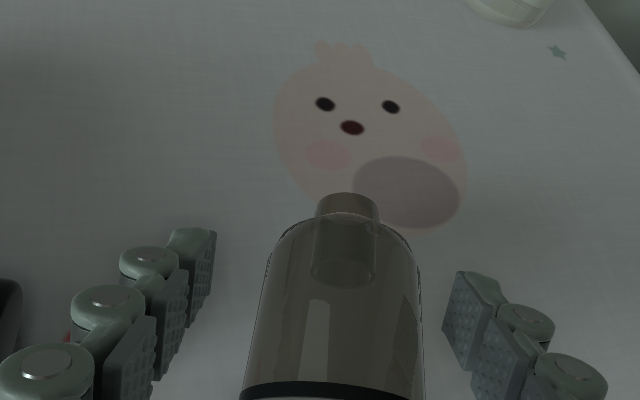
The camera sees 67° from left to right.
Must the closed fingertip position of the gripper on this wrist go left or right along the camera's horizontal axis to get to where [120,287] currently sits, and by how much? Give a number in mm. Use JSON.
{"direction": "left", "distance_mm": 49}

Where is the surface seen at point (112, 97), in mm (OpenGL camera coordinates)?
(-94, 46, -220)

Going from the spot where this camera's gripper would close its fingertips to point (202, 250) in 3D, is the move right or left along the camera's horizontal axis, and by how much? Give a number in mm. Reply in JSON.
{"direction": "left", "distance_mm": 38}

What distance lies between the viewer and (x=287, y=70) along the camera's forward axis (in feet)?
0.87

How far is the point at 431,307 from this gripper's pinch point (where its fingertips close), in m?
0.08

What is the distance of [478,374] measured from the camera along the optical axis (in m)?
0.13

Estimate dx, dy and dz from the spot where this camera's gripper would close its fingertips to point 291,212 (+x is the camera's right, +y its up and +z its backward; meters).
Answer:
(-0.017, 0.025, -0.069)

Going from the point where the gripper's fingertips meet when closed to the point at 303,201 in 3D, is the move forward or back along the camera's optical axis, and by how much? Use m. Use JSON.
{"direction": "forward", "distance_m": 0.075}

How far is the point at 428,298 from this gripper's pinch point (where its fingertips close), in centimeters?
8.1

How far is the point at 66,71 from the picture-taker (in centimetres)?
22.0

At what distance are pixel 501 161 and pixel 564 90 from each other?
10.6 cm

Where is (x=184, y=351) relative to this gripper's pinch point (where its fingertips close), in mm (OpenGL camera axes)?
(-52, -23, -25)

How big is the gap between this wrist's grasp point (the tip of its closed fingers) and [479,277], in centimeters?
4.7

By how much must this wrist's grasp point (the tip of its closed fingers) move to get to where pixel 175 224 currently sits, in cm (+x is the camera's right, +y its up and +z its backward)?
(-6.2, 2.1, -4.9)

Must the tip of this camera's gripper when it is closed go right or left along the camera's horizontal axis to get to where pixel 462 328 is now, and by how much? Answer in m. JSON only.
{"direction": "right", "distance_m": 0.039}

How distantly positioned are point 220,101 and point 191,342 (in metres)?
0.12

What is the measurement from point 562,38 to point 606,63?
39 mm

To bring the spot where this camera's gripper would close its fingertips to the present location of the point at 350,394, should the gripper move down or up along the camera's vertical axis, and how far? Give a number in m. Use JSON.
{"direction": "down", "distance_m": 0.019}

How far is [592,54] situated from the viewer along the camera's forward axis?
379 mm

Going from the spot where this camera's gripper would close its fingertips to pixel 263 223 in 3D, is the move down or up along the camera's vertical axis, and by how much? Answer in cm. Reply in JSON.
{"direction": "up", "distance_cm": 2.1}
